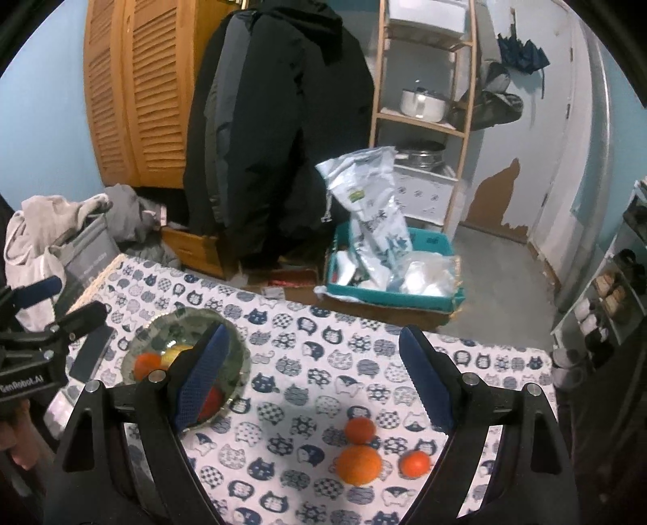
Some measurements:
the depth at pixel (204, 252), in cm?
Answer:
Close to 93.7 centimeters.
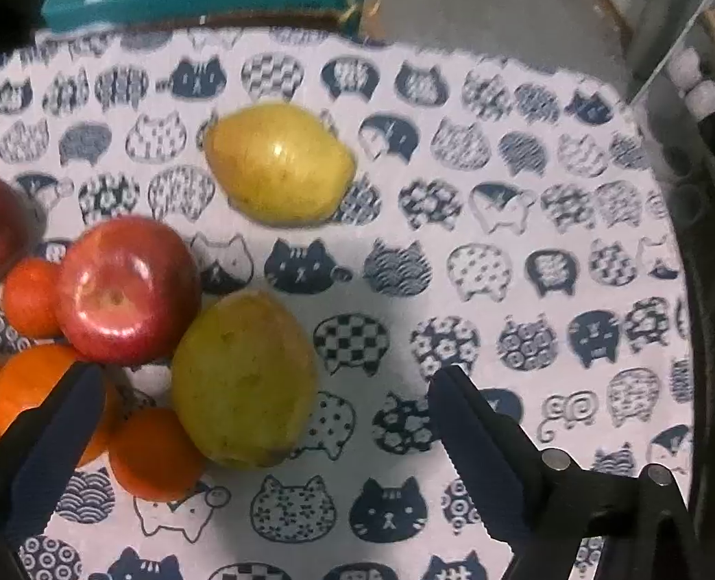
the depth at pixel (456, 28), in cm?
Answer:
Close to 86.7 centimeters.
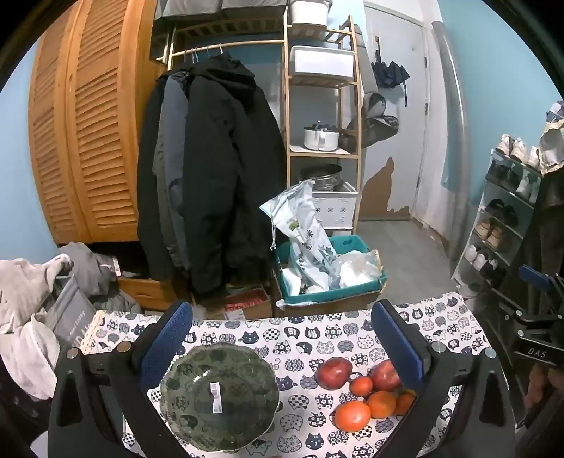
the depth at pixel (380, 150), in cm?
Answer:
Close to 149.6 centimeters.
